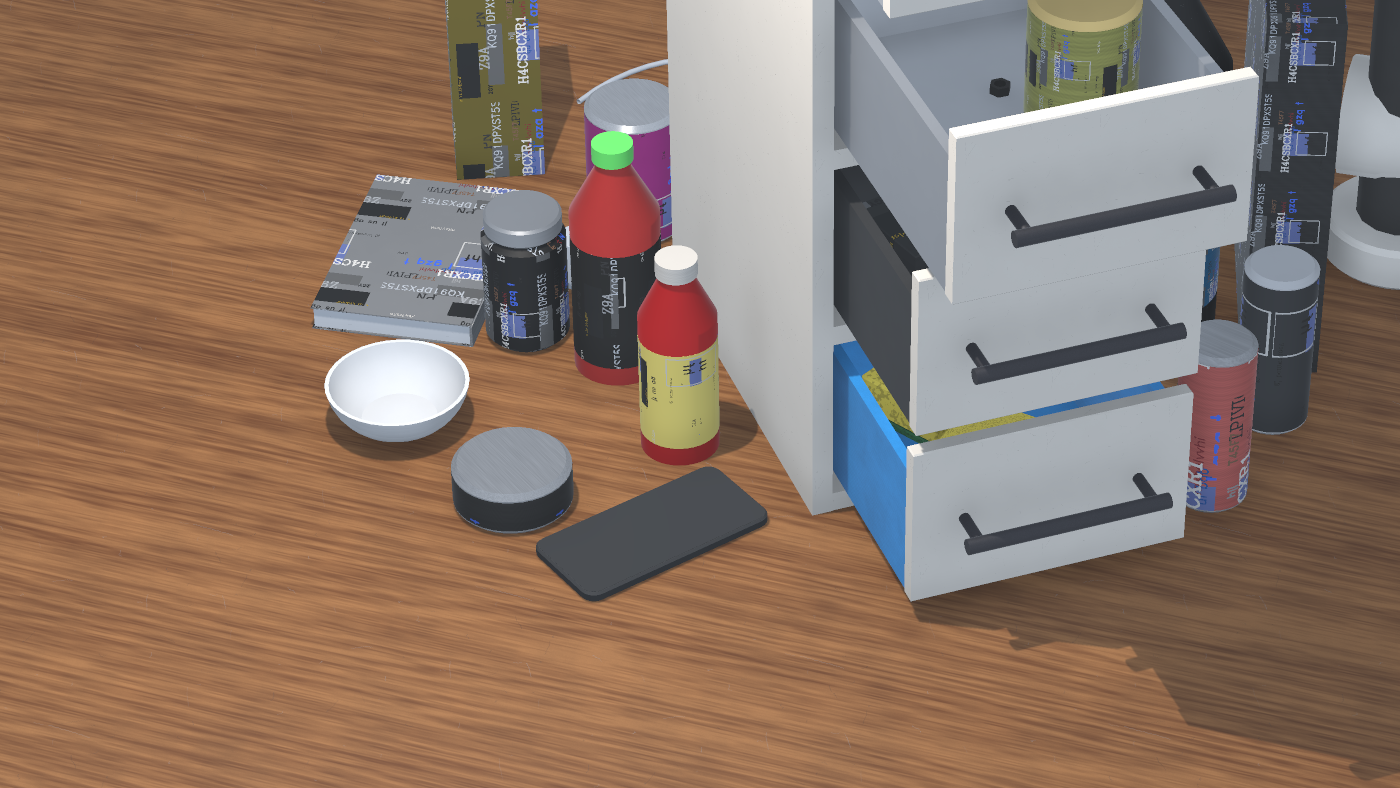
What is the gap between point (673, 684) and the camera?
109.36 inches

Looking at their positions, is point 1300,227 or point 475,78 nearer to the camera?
point 1300,227

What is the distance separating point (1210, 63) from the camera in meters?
2.631

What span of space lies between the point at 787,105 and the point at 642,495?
0.322 meters

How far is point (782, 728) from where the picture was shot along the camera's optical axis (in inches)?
107.90

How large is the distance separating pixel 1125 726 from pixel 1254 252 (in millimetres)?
392

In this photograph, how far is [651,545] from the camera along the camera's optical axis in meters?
2.883

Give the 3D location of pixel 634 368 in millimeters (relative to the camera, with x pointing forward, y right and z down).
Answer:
(3039, -48, -19)

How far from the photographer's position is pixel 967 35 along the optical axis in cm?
285.0

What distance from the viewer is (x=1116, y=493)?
2822 millimetres

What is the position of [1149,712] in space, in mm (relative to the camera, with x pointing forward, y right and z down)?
(2748, 296, 210)

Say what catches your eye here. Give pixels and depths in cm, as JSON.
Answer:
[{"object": "nut", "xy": [999, 87], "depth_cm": 278.4}, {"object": "bottle", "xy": [678, 363], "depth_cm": 291.4}]

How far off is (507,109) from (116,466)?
0.457 metres

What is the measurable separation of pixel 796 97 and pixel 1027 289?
204 millimetres

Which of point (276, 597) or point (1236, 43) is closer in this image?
point (276, 597)

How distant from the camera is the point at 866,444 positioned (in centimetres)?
284.5

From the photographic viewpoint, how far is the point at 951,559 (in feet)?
9.208

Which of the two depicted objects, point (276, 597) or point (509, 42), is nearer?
point (276, 597)
